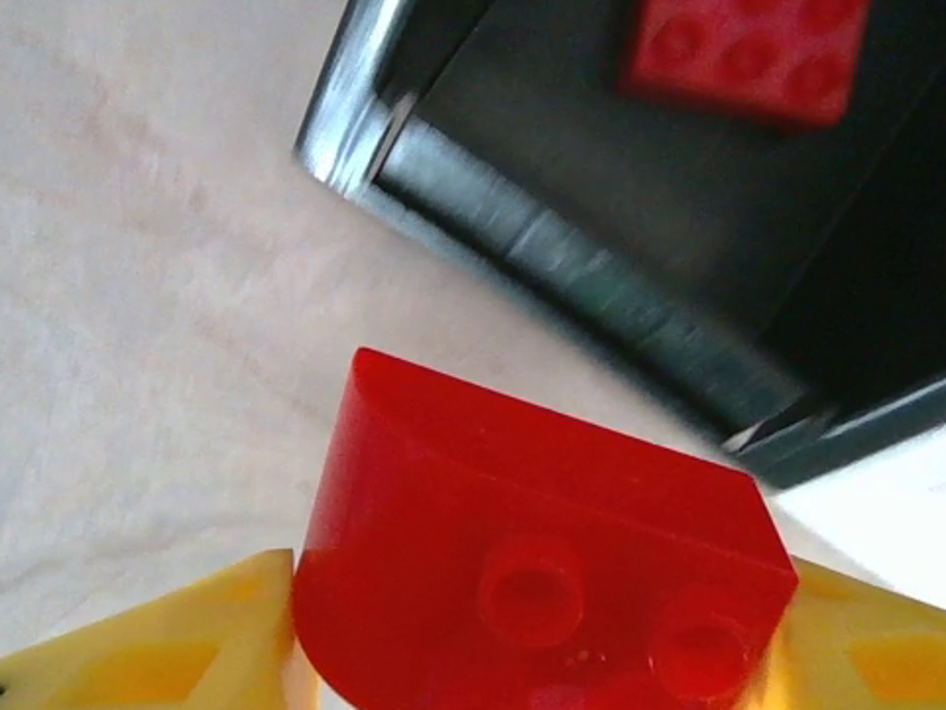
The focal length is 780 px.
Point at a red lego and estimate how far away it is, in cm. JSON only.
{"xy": [537, 589], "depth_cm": 6.9}
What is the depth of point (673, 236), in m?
0.185
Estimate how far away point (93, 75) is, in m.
0.169
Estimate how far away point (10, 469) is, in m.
0.169
